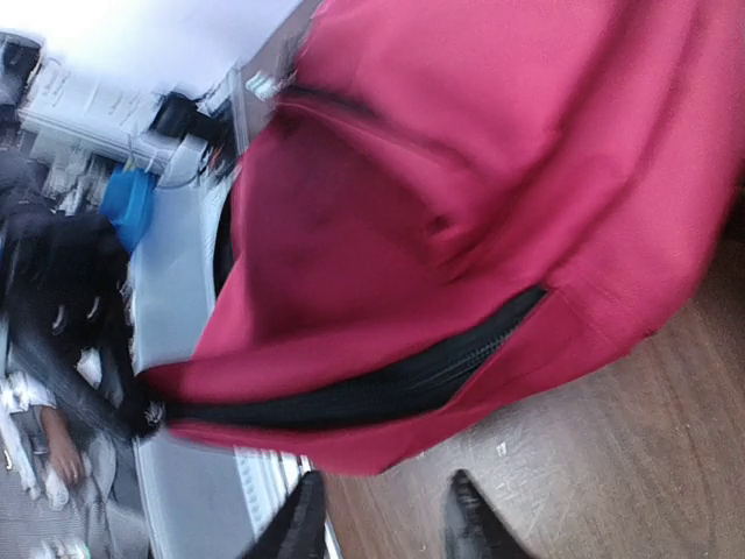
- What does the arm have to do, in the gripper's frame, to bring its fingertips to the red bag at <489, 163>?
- right by 4.3 centimeters / up by 6.8 centimeters / forward by 9.6 centimeters
